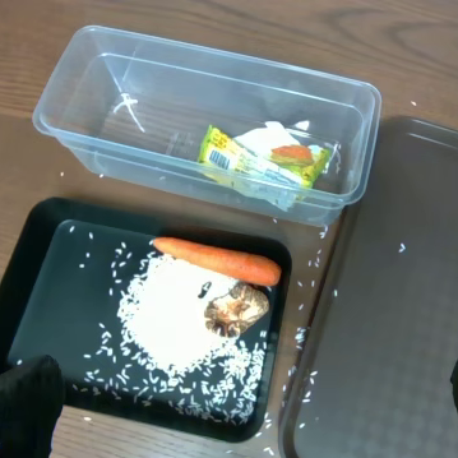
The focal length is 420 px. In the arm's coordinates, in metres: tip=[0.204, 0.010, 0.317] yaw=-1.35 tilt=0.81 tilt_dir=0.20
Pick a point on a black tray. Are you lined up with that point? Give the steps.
Black tray: at (51, 305)
Going straight down, the gripper lands at: (249, 381)
Gap right in the image ~ -0.204 m
Gap up in the image ~ 0.069 m
Image right, in the arm's axes = (cos(yaw), sin(yaw)) = (cos(-1.35), sin(-1.35)) = (0.219, -0.976)
Image up, in the arm's axes = (-sin(yaw), cos(yaw)) = (0.976, 0.219)
Move = gap right * image right + gap up * image up = -0.204 * (0.219, -0.976) + 0.069 * (0.976, 0.219) = (0.023, 0.214) m
Target = tip + move = (0.204, 0.010) + (0.023, 0.214) = (0.227, 0.224) m
Length of the move = sqrt(0.023**2 + 0.214**2) = 0.215 m
Lined up (within 0.02 m)? 0.215 >= 0.02, so no
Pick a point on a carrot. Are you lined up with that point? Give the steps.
Carrot: at (248, 267)
Going straight down, the gripper lands at: (249, 381)
Gap right in the image ~ -0.004 m
Gap up in the image ~ 0.106 m
Image right, in the arm's axes = (cos(yaw), sin(yaw)) = (cos(-1.35), sin(-1.35)) = (0.219, -0.976)
Image up, in the arm's axes = (-sin(yaw), cos(yaw)) = (0.976, 0.219)
Move = gap right * image right + gap up * image up = -0.004 * (0.219, -0.976) + 0.106 * (0.976, 0.219) = (0.103, 0.027) m
Target = tip + move = (0.204, 0.010) + (0.103, 0.027) = (0.307, 0.037) m
Length of the move = sqrt(0.103**2 + 0.027**2) = 0.106 m
Lined up (within 0.02 m)? 0.106 >= 0.02, so no
